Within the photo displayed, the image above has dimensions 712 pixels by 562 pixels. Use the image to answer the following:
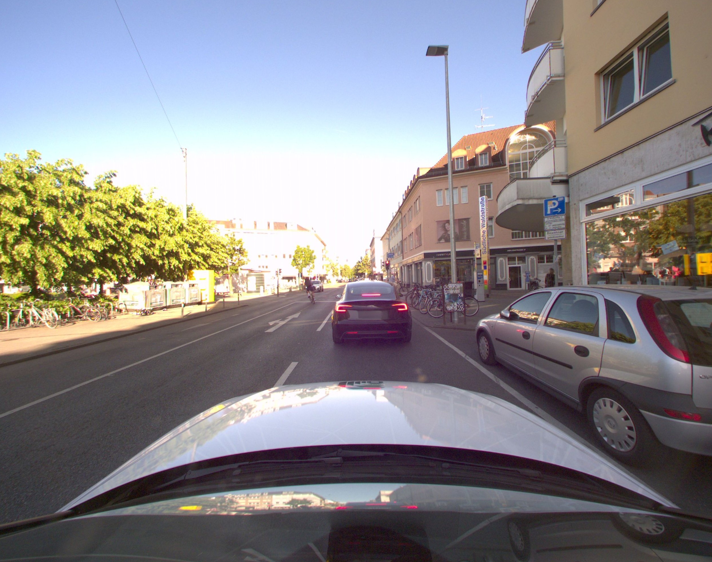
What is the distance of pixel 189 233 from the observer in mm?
18679

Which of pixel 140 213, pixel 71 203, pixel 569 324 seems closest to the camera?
pixel 569 324

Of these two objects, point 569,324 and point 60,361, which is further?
point 60,361

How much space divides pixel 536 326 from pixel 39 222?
1603cm

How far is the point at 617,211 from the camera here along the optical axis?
696 centimetres

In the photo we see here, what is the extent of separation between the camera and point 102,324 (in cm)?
1118

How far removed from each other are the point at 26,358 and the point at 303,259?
3787 cm

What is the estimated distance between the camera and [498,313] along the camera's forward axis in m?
4.24

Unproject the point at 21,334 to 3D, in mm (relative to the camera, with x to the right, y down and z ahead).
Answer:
(-11072, 1757, 9181)

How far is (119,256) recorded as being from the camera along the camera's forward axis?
13.9 m

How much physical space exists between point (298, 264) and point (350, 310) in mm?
40439

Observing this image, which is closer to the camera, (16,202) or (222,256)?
(16,202)

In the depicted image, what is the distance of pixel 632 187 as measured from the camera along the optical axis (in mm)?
6601

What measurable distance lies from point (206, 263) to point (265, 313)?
10.6 meters

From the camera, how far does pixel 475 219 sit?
25.5 metres

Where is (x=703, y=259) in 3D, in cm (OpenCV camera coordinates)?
(683, -43, 539)

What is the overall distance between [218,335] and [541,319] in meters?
7.95

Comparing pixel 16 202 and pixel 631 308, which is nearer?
pixel 631 308

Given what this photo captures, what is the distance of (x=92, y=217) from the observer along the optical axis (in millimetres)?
12049

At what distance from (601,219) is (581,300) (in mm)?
7584

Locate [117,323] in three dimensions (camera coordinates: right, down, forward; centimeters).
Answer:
(-988, 172, 1148)

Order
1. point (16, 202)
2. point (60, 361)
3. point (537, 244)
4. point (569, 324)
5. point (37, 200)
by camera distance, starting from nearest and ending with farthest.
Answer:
point (569, 324) < point (60, 361) < point (16, 202) < point (37, 200) < point (537, 244)

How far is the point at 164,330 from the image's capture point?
9758mm
